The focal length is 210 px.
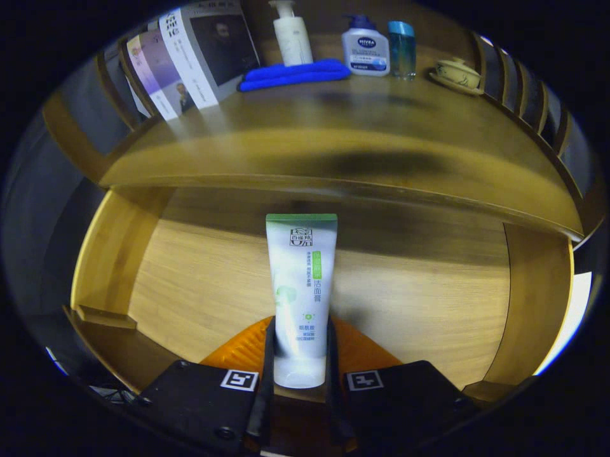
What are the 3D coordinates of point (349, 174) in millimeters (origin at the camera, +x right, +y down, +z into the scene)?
(21, -30, 96)

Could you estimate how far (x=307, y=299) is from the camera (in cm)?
11.5

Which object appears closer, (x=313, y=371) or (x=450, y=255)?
(x=313, y=371)

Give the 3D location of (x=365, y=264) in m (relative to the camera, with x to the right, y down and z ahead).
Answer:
(0.058, 0.039, 0.191)

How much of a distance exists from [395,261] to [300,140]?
0.494 ft

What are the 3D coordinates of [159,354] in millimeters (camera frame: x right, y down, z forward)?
(-173, 168, 152)

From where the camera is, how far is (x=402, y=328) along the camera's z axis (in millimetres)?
153

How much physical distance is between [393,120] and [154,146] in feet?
0.774

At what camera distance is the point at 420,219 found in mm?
203

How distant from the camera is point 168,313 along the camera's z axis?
0.193 meters

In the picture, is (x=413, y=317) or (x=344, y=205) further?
(x=344, y=205)

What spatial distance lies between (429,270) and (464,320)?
0.075 meters

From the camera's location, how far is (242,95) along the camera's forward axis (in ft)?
0.642

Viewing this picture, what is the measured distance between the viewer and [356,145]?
0.358ft

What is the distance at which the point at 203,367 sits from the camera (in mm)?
59

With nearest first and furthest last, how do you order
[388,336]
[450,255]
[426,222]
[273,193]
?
[388,336]
[450,255]
[426,222]
[273,193]

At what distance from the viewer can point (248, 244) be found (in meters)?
0.223

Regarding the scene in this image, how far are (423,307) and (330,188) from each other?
6.15 inches

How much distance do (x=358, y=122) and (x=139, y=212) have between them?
29.6 cm

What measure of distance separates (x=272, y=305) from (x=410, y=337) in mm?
136

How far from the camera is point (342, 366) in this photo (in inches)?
2.81

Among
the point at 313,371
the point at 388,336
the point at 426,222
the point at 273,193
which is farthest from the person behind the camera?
the point at 273,193

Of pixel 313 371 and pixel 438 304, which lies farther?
pixel 438 304
